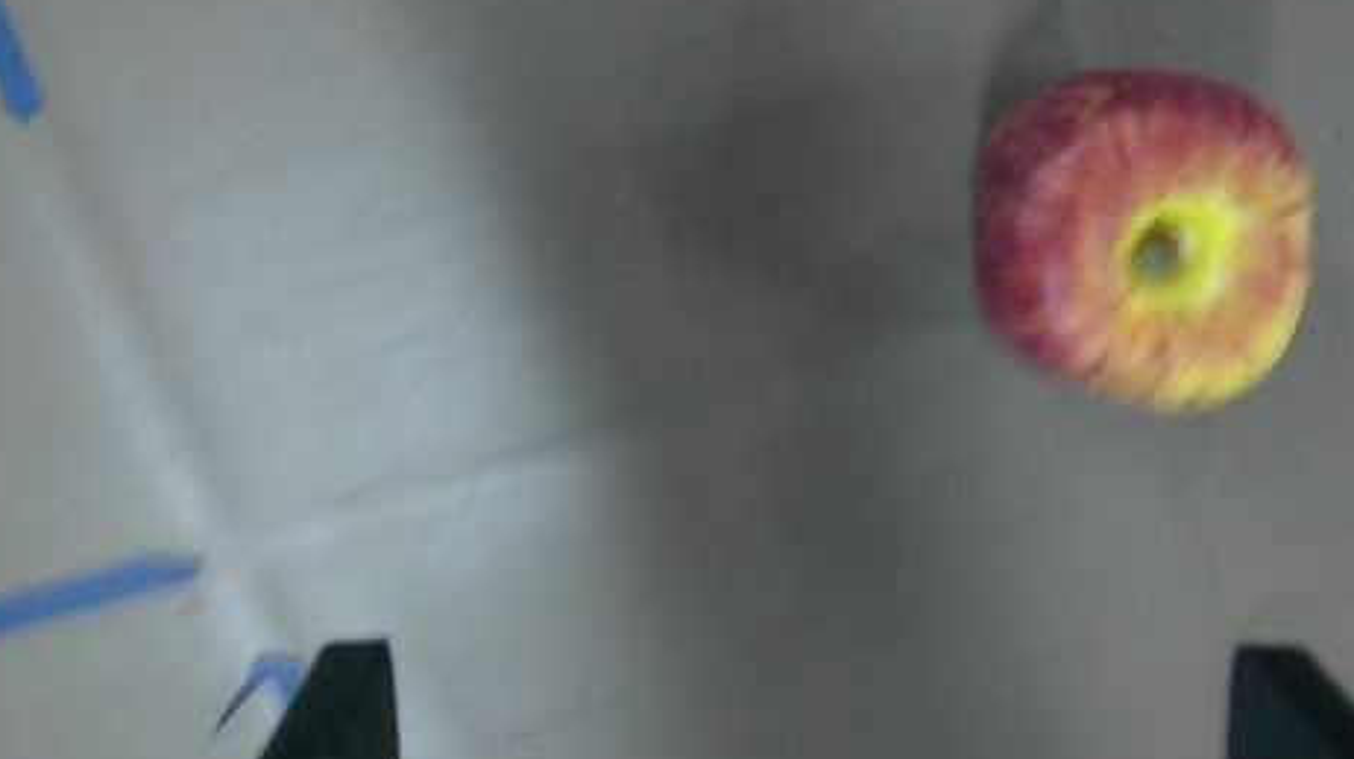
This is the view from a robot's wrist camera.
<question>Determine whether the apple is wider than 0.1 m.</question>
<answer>No</answer>
